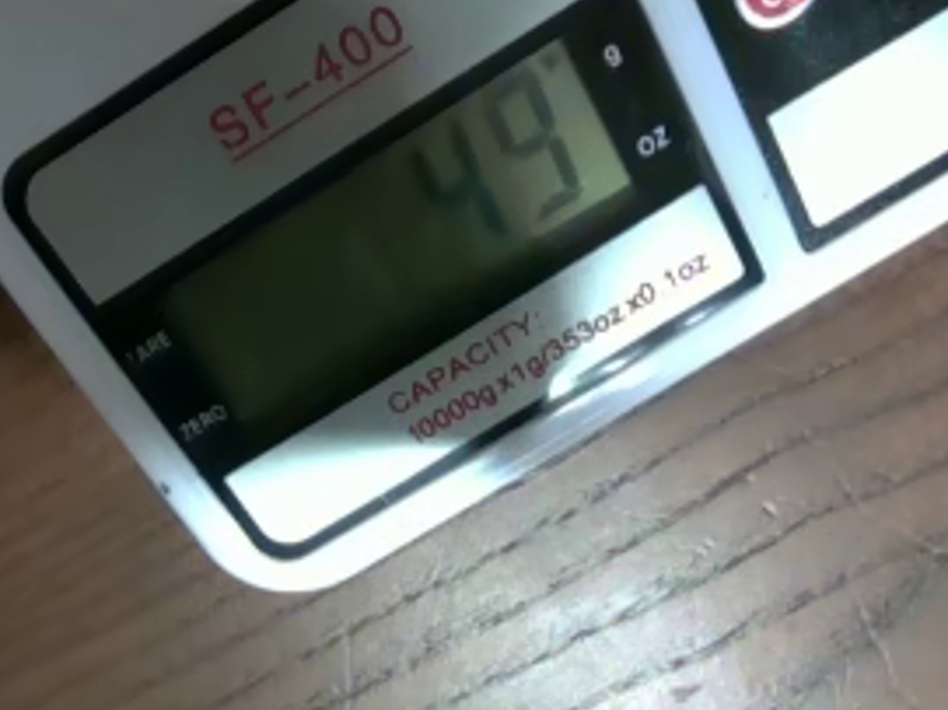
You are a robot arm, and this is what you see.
Input: Say the display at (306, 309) is blown rightward. Does it drift toward the edge or the middle of the image?
Output: the middle
Input: After mirroring the image top-to-bottom, is the display on the right or left side?
Output: left
